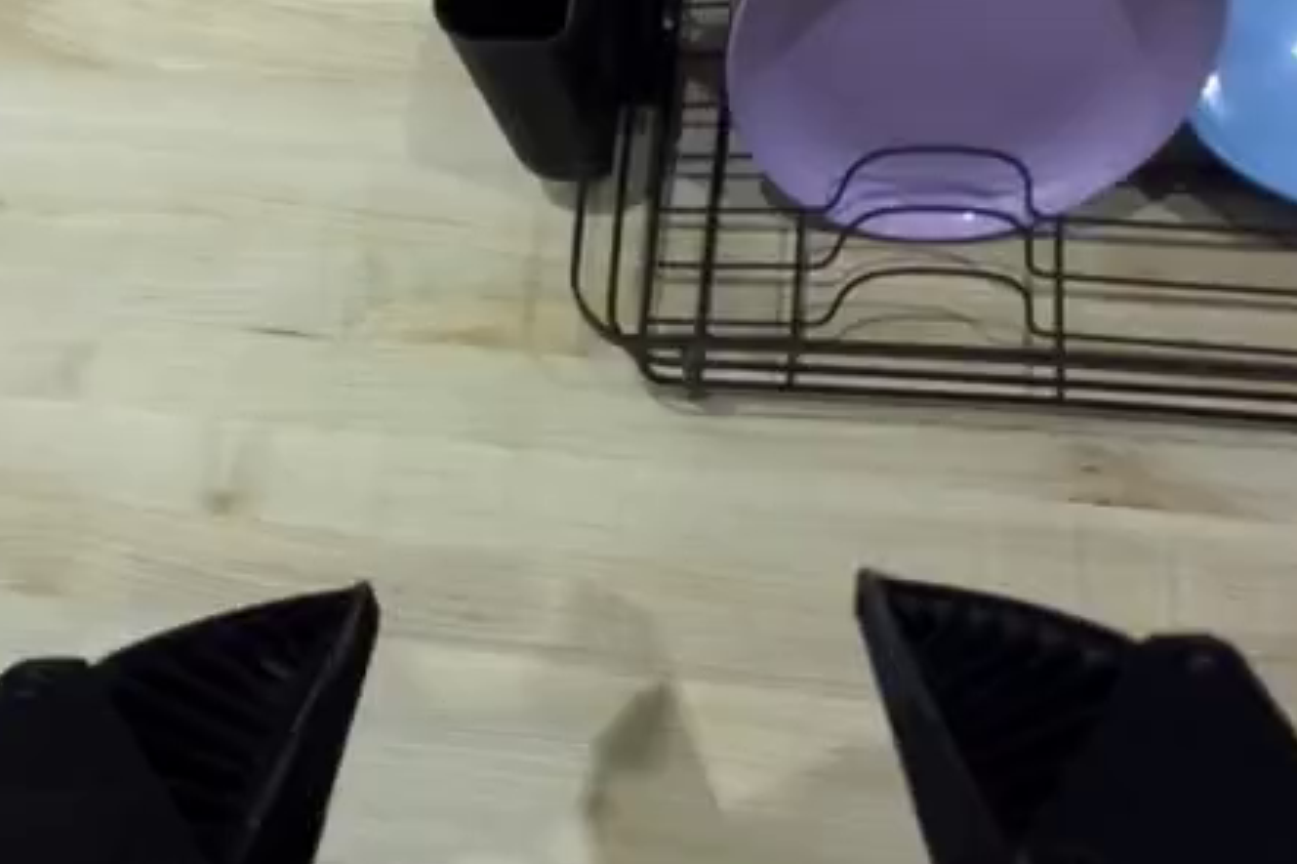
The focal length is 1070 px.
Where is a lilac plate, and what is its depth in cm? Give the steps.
Pixel: (1052, 80)
Endpoints: (733, 117), (1184, 117)
Apparent span = 1184 − 733 = 451 px
True span ≈ 17.2 cm
Distance from the camera = focal length × true span ÷ apparent span = 1070 × 17.2 ÷ 451 = 40.8 cm
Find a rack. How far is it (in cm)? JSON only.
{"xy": [1195, 303], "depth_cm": 46.1}
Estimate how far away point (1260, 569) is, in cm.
43.0
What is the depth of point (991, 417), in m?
0.458
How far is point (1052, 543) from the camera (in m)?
0.441
